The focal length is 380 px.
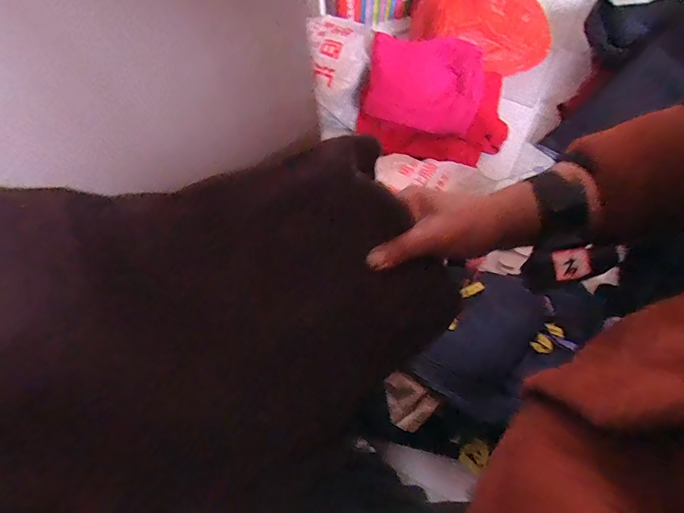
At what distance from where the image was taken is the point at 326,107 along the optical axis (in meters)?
0.824

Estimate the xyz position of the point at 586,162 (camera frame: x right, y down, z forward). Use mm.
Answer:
(244, -94, 376)

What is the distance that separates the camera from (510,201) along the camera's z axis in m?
0.310

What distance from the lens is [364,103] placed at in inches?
31.79

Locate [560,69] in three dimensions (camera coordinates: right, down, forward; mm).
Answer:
(525, -448, 902)

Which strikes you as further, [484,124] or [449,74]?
[484,124]

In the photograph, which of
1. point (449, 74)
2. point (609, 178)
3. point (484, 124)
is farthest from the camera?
point (484, 124)

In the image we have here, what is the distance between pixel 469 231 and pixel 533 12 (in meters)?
0.733

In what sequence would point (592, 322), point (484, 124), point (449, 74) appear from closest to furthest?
point (592, 322)
point (449, 74)
point (484, 124)

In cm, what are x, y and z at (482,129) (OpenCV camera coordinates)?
(30.0, -27.2, 80.6)

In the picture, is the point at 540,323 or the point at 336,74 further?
the point at 336,74

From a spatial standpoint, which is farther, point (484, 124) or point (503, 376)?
point (484, 124)

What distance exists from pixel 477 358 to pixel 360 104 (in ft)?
1.846

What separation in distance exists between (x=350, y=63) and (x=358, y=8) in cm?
20.9

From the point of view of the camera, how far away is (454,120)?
2.588ft

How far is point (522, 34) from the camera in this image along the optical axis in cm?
80.4

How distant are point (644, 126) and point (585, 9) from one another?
0.990 meters

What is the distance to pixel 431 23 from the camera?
801 mm

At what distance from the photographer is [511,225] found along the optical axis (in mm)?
315

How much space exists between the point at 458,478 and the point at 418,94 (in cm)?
71.5

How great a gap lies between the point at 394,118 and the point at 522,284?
425mm

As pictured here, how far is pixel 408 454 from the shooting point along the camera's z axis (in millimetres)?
664

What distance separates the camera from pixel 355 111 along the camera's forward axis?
0.819 meters
